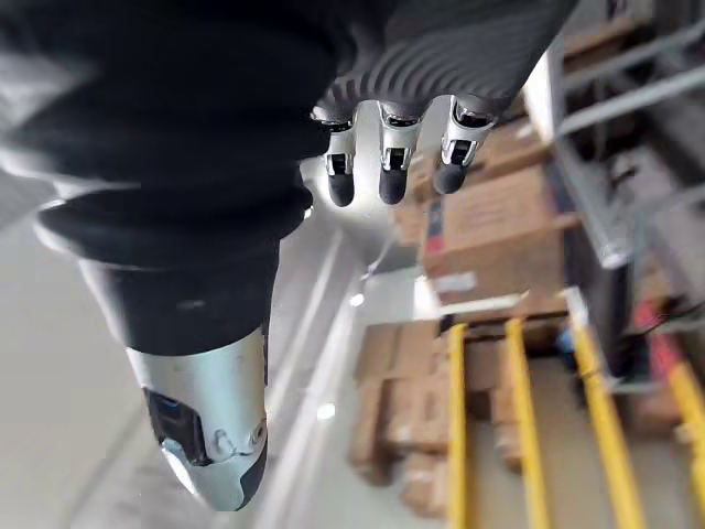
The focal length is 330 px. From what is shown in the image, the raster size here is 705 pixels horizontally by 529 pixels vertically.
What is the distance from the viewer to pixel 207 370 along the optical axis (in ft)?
0.273

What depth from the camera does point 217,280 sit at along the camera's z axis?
0.238 feet

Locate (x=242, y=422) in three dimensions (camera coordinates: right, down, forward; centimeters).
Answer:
(-2.9, 4.1, 9.5)

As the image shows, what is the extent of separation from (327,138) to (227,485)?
0.099 m

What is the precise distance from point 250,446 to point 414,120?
0.144 meters

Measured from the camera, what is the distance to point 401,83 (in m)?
0.077

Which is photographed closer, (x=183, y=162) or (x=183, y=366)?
(x=183, y=162)

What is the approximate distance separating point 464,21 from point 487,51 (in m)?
0.012

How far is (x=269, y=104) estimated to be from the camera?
0.054 metres

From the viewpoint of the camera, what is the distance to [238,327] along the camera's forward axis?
0.271 feet

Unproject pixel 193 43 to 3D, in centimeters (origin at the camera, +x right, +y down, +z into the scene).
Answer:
(-1.9, -2.9, 4.2)

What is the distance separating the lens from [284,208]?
0.245 feet

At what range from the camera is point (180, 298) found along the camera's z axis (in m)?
0.072

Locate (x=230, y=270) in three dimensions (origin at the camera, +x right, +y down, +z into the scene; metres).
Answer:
(-0.025, -0.001, 0.073)

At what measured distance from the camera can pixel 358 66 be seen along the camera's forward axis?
0.065 meters

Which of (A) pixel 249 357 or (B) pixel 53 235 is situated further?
(A) pixel 249 357

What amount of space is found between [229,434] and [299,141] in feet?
0.259

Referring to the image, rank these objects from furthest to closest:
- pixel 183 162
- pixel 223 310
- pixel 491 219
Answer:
pixel 491 219, pixel 223 310, pixel 183 162

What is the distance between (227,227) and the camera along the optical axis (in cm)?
6.5

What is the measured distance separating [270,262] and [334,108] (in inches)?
2.10

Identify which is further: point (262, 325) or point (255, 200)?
point (262, 325)

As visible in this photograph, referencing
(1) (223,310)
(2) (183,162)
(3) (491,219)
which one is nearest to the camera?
(2) (183,162)

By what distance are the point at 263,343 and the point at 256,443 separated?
0.102ft
